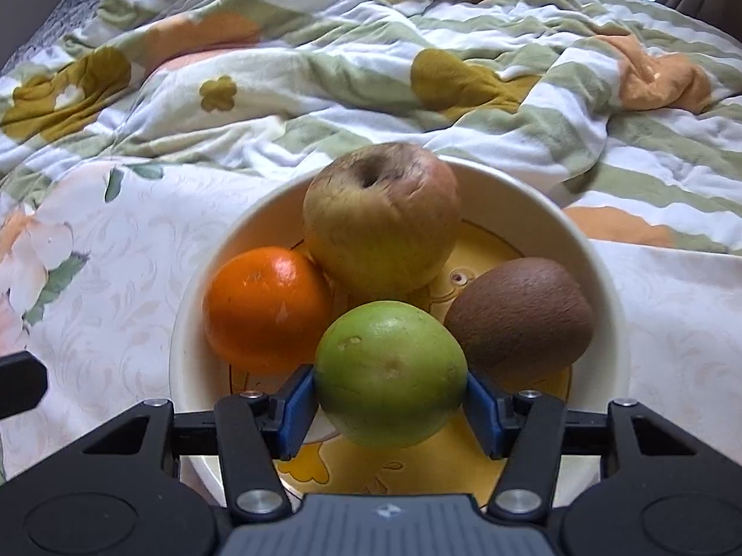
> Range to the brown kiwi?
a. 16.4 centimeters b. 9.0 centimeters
a
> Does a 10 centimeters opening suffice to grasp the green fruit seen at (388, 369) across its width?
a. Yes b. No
a
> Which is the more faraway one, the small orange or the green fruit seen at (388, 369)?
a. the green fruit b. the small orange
b
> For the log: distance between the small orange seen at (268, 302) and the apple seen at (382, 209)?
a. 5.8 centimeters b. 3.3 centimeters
a
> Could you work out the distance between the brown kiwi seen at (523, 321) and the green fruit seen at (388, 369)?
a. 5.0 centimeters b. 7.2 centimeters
b
